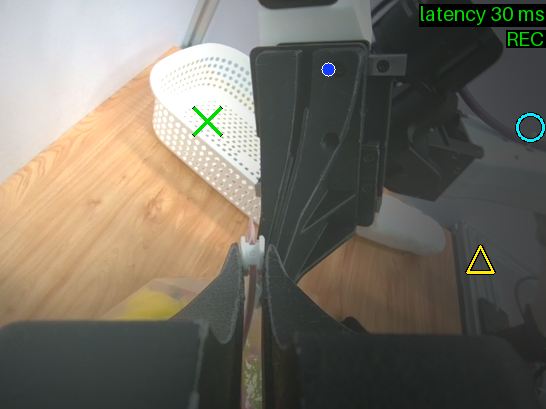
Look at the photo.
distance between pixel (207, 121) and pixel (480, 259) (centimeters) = 65.3
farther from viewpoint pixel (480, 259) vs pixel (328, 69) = pixel (480, 259)
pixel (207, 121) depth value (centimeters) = 61.6
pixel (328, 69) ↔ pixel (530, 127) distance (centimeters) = 69.3
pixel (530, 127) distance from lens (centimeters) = 69.4
